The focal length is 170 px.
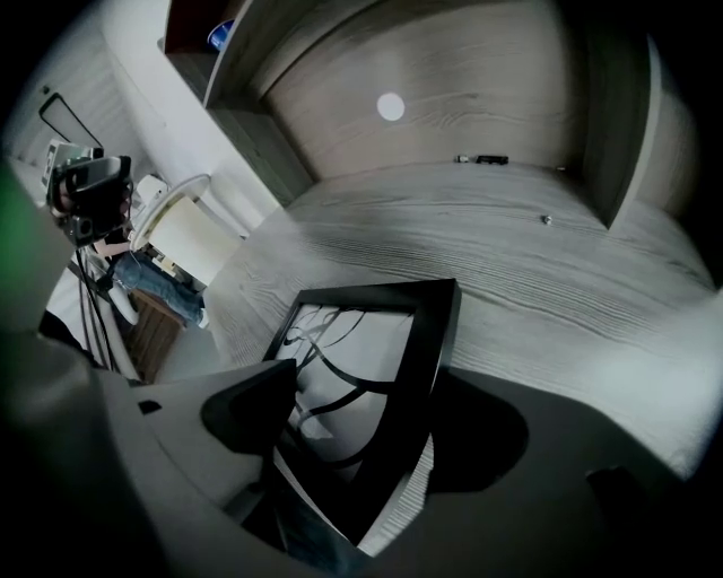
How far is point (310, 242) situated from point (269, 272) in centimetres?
8.4

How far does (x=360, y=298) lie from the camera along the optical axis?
0.125 m

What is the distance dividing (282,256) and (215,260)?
0.741 m

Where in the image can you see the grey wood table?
[532, 272]

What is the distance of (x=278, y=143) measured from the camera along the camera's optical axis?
1.157 ft

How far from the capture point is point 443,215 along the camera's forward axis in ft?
0.566

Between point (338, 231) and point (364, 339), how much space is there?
16.9cm

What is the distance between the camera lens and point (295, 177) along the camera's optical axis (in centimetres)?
42.0

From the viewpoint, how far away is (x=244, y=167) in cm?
60.9

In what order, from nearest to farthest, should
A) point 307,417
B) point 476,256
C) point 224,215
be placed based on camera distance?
point 307,417 < point 476,256 < point 224,215

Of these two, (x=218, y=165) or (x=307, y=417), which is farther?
(x=218, y=165)

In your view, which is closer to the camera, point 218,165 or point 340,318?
point 340,318

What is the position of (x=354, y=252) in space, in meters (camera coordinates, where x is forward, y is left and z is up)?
(0.195, 0.007, 0.036)

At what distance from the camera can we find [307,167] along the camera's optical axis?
0.428 meters

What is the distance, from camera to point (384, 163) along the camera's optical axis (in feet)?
1.025

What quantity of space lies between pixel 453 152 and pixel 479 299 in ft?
0.887

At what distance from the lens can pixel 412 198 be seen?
0.703 ft

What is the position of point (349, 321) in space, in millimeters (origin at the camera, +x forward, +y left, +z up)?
(126, 8, -28)
